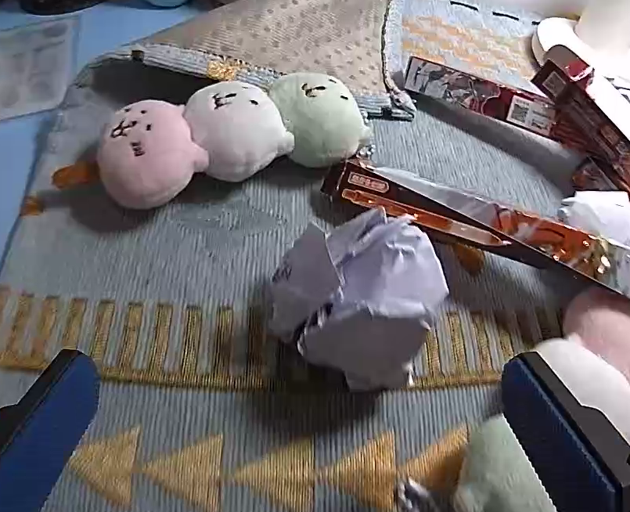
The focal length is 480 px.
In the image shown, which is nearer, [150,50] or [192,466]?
[192,466]

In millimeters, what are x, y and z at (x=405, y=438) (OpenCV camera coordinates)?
(30, 60, 149)

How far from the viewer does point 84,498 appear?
0.393 ft

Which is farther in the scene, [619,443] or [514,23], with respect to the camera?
[514,23]

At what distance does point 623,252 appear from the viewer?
0.499ft

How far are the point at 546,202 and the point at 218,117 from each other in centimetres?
16.4

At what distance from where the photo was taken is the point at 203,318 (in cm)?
16.1

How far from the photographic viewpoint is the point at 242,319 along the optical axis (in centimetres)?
16.4

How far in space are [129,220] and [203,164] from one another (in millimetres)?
37

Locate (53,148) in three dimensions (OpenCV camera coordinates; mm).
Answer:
(-115, -46, 186)

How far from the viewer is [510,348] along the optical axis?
17.4cm

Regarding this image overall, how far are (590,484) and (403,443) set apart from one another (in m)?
0.09

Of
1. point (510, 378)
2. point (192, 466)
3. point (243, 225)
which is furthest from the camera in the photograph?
point (243, 225)

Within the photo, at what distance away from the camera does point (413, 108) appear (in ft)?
0.78

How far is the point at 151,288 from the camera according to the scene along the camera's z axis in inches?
6.46

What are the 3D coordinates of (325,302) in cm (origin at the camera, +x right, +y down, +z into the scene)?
(0.3, 1.3, 13.1)

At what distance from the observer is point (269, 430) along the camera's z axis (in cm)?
14.4

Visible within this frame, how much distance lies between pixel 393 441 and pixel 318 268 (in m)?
0.06

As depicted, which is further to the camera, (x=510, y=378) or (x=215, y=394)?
(x=215, y=394)

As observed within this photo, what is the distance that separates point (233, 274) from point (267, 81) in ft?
0.32

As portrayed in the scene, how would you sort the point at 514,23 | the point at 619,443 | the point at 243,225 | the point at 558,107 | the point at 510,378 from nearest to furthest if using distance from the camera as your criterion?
the point at 619,443, the point at 510,378, the point at 243,225, the point at 558,107, the point at 514,23

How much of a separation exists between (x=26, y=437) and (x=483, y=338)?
6.10 inches

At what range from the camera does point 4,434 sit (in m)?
0.07
